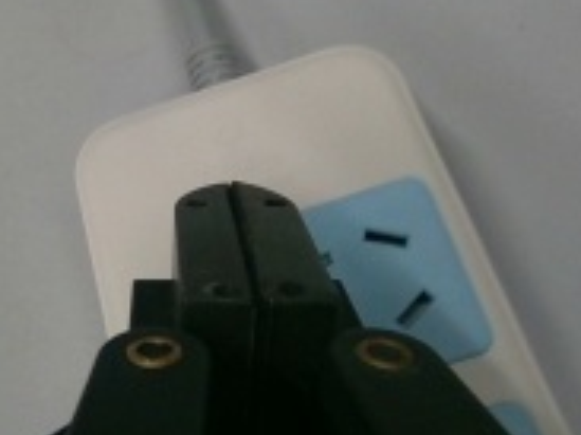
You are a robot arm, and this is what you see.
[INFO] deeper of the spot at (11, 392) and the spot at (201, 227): the spot at (11, 392)
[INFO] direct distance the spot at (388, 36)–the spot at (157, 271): 8.8 centimeters
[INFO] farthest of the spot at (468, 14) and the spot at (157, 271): the spot at (468, 14)
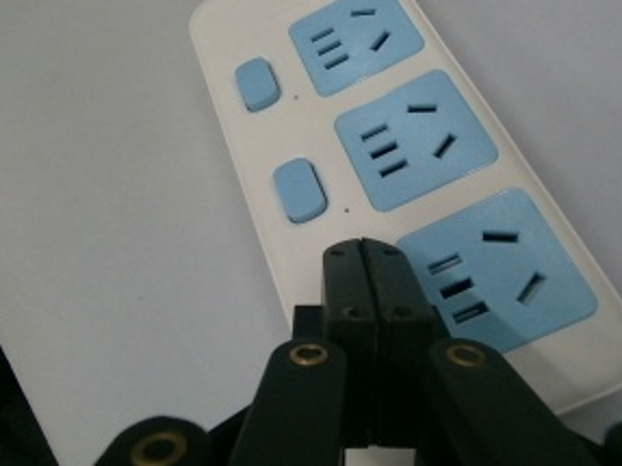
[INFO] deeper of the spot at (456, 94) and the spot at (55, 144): the spot at (55, 144)
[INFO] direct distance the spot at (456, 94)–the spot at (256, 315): 8.8 centimeters
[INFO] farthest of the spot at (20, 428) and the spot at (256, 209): the spot at (20, 428)
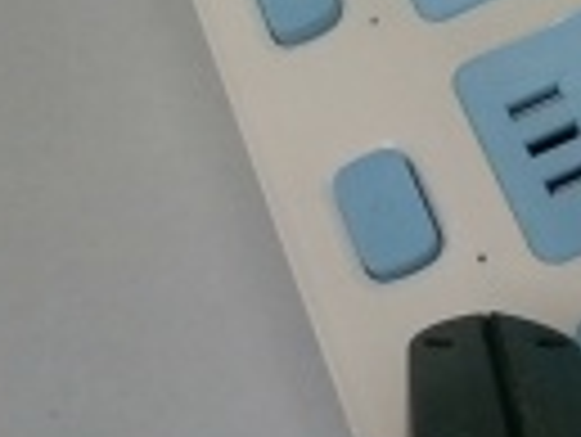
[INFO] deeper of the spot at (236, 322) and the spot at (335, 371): the spot at (236, 322)
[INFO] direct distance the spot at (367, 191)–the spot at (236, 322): 4.3 centimeters
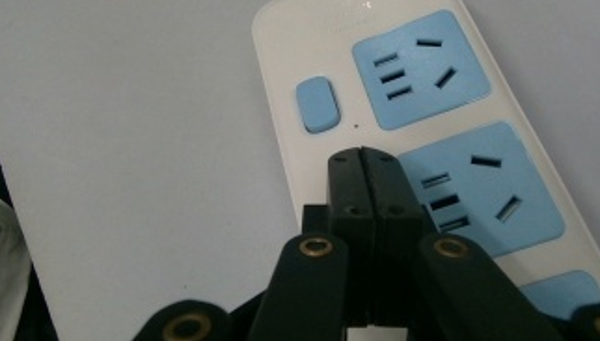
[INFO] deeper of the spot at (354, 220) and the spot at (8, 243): the spot at (8, 243)
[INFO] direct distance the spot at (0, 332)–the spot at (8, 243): 5.9 centimeters
